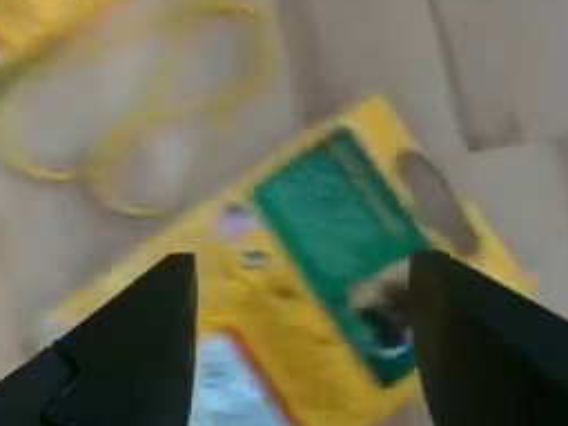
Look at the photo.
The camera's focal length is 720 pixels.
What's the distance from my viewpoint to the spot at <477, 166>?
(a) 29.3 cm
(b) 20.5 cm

(b)

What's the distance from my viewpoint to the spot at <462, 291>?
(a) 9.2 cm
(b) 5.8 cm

(a)

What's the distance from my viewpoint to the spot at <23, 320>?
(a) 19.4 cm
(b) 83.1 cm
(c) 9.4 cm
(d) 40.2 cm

(a)

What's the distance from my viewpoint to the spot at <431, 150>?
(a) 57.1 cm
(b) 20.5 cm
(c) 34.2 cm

(b)

